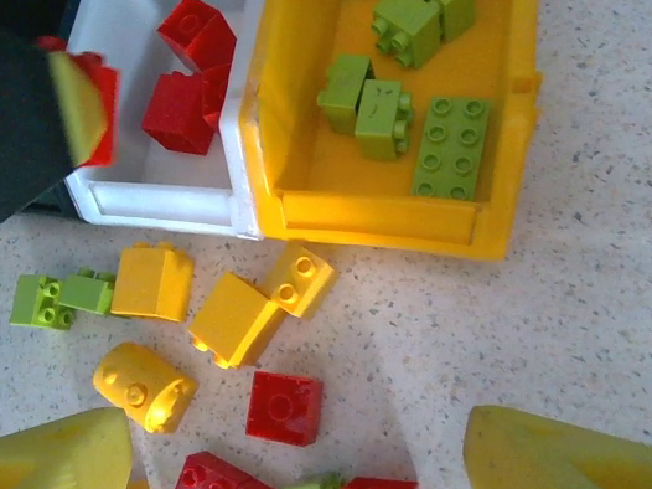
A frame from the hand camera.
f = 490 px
Which way should the white bin at [156, 188] slide to reach the farther side edge of the photo, left or right?
=> Right
If the image were cropped to keep only x < width / 2, would the part of the white bin at [156, 188] be cut out?
=> No
